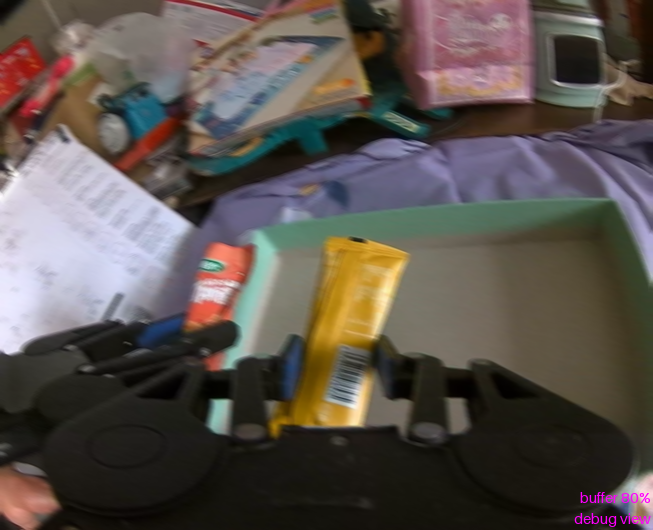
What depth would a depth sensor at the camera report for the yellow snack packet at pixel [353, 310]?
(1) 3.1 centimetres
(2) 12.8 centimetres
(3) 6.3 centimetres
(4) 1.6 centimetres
2
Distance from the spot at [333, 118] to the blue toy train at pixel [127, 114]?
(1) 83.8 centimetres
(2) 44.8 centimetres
2
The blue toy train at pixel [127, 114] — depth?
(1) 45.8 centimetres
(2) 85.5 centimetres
1
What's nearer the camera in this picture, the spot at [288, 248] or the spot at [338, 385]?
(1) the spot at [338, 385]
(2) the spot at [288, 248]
1
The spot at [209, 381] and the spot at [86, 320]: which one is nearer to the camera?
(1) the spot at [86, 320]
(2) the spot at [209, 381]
2
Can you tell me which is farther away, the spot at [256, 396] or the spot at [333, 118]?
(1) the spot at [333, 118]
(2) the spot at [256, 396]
1
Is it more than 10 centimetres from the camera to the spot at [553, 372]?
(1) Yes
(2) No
1
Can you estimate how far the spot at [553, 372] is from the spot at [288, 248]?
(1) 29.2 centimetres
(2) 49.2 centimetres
1
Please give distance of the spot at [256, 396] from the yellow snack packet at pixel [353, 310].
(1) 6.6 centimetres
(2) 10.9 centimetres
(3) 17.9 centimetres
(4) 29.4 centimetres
1
